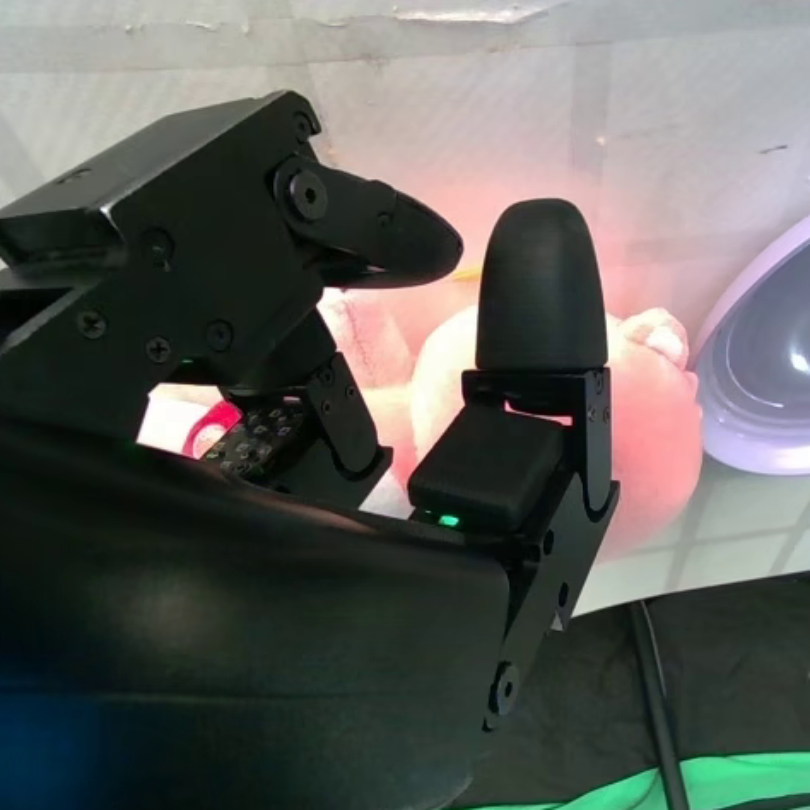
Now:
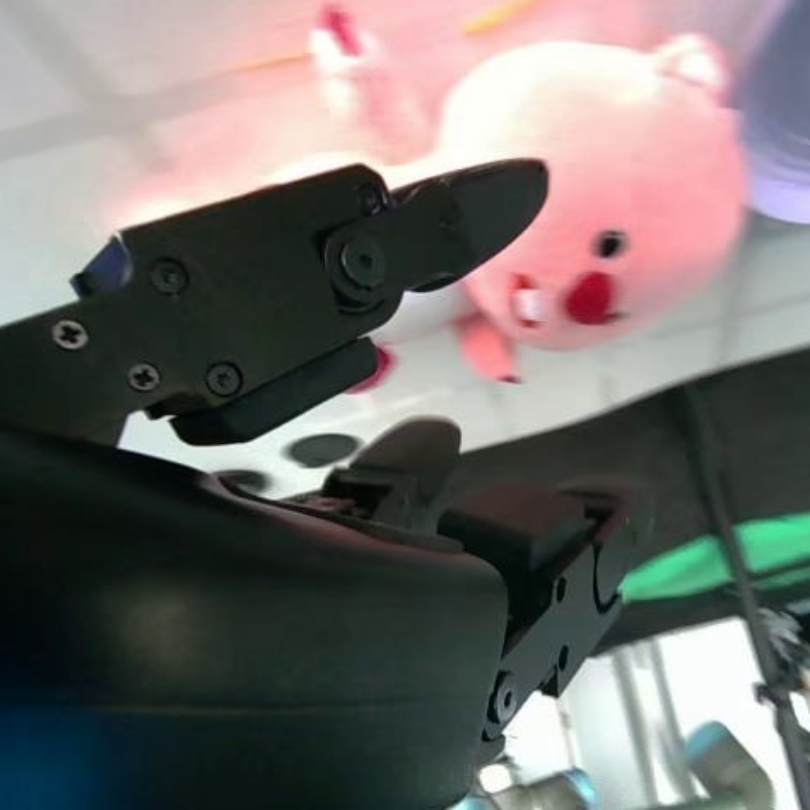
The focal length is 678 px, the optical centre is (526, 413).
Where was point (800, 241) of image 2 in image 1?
[755, 483]
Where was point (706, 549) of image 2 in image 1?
[646, 786]
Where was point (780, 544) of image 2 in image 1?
[724, 784]
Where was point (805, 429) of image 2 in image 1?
[757, 659]
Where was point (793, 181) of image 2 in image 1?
[748, 434]
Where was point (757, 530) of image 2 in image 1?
[702, 766]
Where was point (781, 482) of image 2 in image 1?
[731, 715]
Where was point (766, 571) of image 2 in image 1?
out of view
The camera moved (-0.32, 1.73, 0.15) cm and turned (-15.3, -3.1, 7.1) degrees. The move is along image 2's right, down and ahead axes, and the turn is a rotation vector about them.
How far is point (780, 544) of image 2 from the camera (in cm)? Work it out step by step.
Match in image 1: (724, 784)
Lens distortion: small
With the camera's turn undone = (724, 784) rotated by (15.3, 3.1, -7.1) degrees = (774, 553)
Shift in y = 553 - 544 = 9 px, too small to triangulate
Estimated depth ≈ 94.1 cm
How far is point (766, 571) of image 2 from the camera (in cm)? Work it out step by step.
Match in image 1: out of view, so can't triangulate
Estimated depth ≈ 106.5 cm
